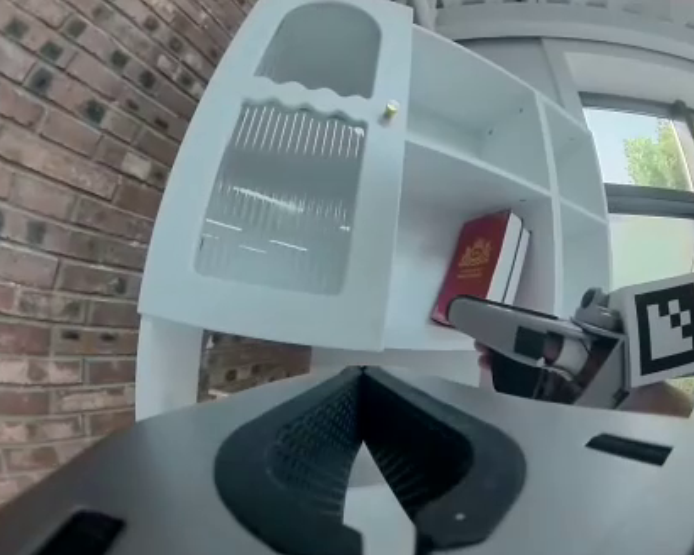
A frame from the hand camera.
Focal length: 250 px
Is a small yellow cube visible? nope
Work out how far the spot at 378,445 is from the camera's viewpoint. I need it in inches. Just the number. 3.9
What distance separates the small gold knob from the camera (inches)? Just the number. 12.6
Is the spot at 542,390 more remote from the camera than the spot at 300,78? nope
